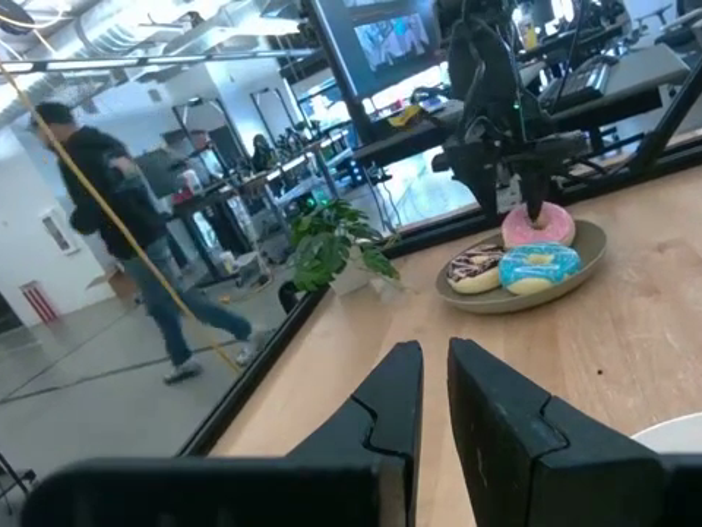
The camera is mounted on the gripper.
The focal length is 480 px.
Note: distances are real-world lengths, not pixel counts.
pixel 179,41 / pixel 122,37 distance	0.50 metres
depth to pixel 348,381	0.49 metres
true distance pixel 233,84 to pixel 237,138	0.54 metres
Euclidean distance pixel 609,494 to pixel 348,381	0.47 metres
